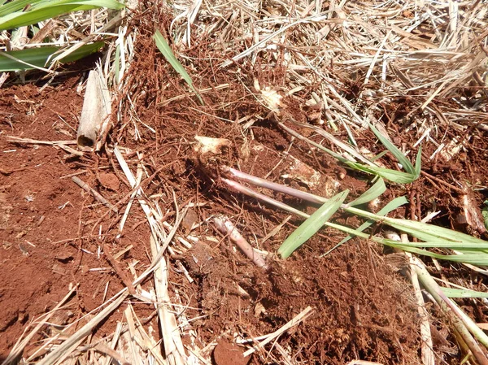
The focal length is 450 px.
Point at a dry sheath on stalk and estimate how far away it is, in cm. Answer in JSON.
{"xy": [93, 109], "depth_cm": 72.8}
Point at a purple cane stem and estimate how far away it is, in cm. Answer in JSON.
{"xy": [276, 187], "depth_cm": 69.8}
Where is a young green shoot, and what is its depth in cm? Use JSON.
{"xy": [174, 62], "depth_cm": 75.2}
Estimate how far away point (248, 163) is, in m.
0.733
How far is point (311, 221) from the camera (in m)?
0.657
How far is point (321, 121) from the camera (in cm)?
78.3
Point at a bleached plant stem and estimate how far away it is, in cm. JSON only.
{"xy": [240, 241], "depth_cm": 69.5}
